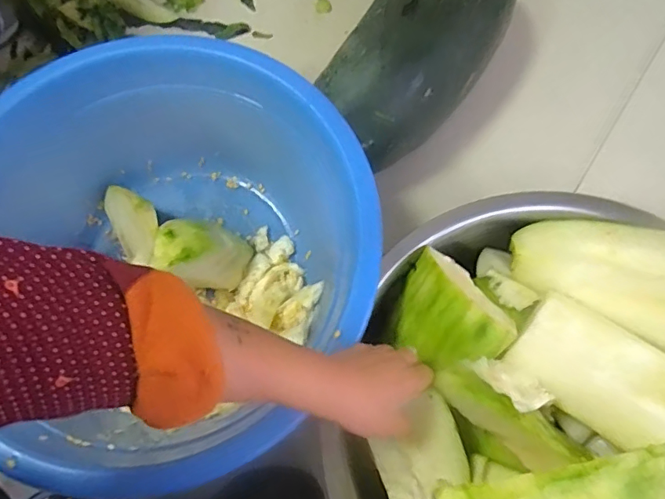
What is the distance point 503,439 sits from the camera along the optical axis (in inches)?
20.39

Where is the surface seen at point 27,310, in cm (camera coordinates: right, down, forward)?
(-14.6, 2.9, 23.7)

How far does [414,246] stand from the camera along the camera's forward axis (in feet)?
1.919

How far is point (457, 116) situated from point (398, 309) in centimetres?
31.7

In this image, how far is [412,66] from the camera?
2.049 feet

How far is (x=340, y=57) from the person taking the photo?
645mm

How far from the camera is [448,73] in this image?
0.650 meters

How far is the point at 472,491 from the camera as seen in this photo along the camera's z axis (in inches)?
16.10

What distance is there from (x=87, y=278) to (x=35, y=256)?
0.028 metres

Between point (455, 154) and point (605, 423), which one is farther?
point (455, 154)

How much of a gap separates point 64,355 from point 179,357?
5.9 centimetres

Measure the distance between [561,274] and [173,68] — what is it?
1.663 ft

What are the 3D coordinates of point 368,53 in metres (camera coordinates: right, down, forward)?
(0.044, -0.238, 0.613)

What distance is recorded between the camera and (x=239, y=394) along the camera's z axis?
0.356m

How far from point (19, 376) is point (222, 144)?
0.524 meters

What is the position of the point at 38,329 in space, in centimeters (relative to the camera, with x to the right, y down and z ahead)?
(-14.2, 3.8, 23.9)

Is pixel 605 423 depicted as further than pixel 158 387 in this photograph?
Yes

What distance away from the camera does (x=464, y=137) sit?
749 millimetres

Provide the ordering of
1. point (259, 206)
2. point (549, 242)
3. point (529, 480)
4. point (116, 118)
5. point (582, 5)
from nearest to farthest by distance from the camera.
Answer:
point (529, 480)
point (549, 242)
point (116, 118)
point (259, 206)
point (582, 5)

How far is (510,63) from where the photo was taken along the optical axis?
0.799 meters

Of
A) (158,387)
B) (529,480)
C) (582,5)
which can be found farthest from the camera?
(582,5)

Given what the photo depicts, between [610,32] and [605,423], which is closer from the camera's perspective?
[605,423]

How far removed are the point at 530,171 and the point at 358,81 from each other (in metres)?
0.316
